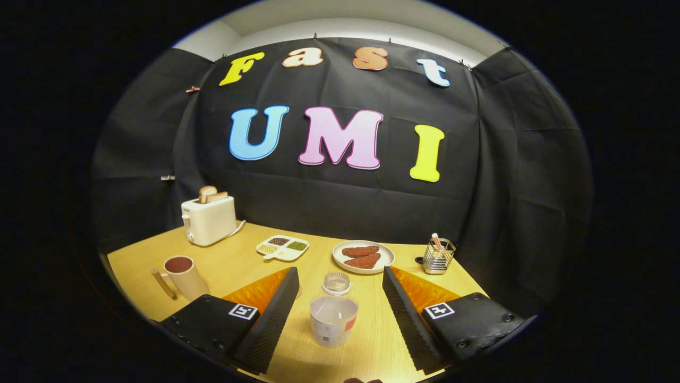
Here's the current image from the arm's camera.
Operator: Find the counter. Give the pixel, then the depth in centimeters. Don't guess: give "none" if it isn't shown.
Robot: (234, 260), 40 cm
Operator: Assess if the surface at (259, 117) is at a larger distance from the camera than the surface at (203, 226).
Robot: Yes.
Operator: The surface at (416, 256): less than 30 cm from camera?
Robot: No.
